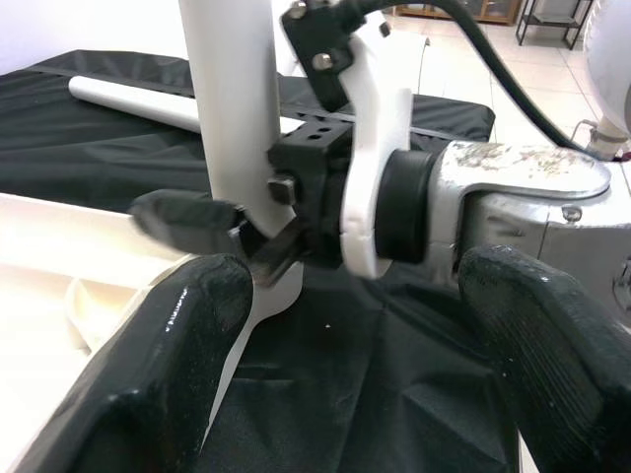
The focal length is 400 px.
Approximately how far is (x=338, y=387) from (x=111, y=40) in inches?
28.63

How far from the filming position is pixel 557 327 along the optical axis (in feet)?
0.21

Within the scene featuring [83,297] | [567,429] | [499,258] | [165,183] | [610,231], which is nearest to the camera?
[567,429]

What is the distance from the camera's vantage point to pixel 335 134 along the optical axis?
16.9 centimetres

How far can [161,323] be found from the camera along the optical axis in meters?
0.07

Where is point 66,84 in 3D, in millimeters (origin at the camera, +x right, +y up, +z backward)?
(-370, 219, -571)

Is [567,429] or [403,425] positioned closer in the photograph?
[567,429]

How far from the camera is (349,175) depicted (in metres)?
0.15

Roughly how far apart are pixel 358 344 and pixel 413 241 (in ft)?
0.42

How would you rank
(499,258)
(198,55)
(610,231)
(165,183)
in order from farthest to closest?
(165,183)
(198,55)
(610,231)
(499,258)

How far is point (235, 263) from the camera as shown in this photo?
3.61 inches

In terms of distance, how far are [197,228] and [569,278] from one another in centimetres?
13.8

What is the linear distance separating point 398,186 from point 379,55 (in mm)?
49

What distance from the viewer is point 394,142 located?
6.38 inches

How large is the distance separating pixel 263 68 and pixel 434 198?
91 mm

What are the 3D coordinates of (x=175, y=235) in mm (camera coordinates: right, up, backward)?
(-66, 1, -178)

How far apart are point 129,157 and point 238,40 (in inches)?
11.73

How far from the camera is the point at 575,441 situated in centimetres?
6.0

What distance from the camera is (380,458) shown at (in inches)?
8.22

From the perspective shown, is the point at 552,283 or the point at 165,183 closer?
the point at 552,283

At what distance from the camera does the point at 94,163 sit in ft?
1.31

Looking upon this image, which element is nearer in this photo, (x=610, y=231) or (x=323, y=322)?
(x=610, y=231)

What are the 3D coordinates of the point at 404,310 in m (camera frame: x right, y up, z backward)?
(0.056, -0.052, -0.281)
